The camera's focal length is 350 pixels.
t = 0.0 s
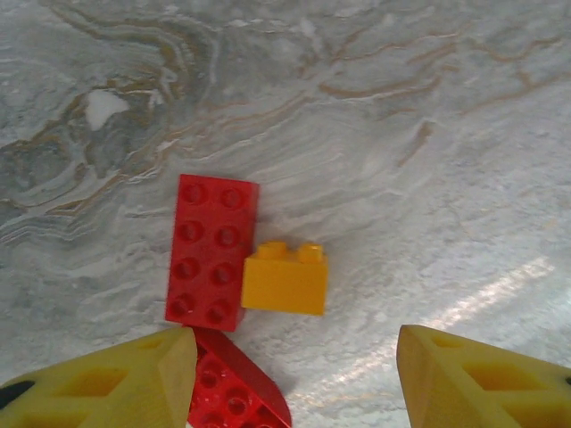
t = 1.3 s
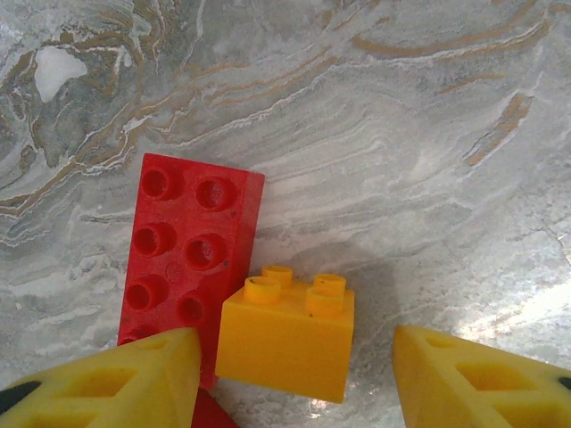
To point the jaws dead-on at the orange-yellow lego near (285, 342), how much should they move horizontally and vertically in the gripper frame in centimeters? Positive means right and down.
(-0.2, -0.9)

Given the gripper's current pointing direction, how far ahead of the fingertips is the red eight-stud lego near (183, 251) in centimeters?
1.3

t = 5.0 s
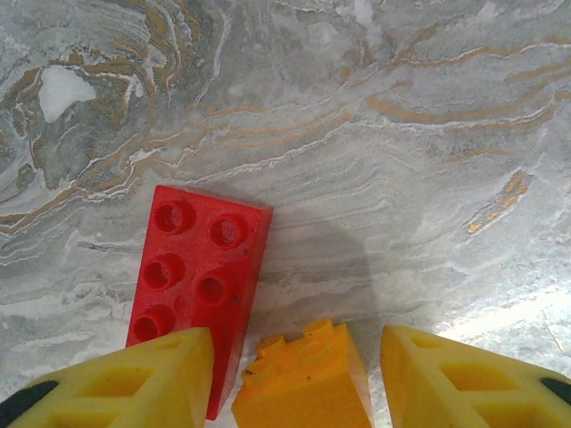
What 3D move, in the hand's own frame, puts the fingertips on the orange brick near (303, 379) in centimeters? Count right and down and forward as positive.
(0.2, 0.1, -1.0)

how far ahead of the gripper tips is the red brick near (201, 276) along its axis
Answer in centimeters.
1.1

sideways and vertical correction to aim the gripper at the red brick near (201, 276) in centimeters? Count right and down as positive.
(-2.6, -1.4)

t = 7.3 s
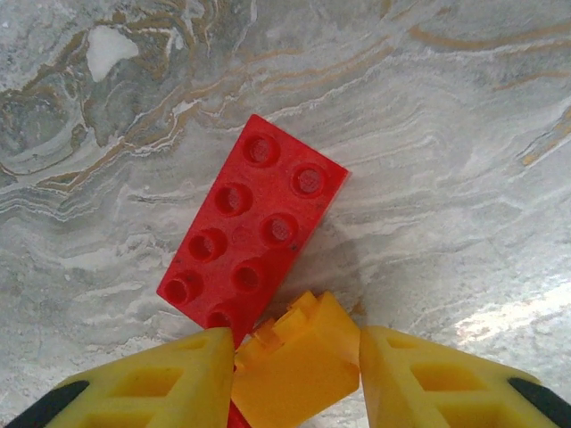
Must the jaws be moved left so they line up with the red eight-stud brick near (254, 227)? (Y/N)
Y

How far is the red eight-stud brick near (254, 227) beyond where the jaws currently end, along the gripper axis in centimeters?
1.9

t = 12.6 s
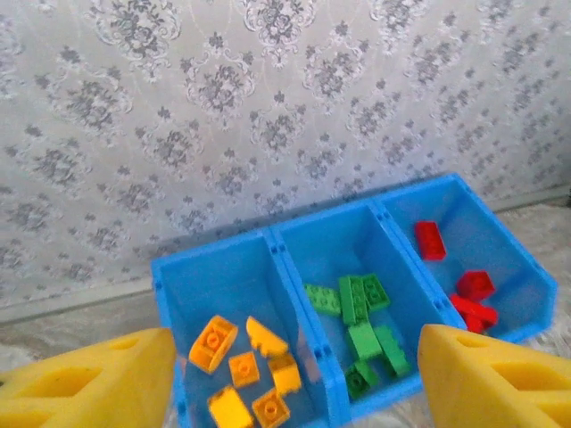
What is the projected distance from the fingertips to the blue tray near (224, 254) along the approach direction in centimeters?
30.7

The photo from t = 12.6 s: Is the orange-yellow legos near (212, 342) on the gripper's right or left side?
left

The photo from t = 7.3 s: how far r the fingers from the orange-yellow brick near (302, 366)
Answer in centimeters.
0.9

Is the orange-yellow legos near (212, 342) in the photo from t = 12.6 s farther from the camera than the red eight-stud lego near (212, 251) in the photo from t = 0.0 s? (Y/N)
Y

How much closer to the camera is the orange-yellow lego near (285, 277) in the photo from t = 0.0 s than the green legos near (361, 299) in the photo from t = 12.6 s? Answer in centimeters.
35.2

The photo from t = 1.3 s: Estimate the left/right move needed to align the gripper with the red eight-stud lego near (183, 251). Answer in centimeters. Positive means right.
-3.1

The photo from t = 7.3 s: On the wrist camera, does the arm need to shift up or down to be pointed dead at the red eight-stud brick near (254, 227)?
up

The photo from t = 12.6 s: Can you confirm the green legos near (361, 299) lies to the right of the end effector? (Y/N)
Y

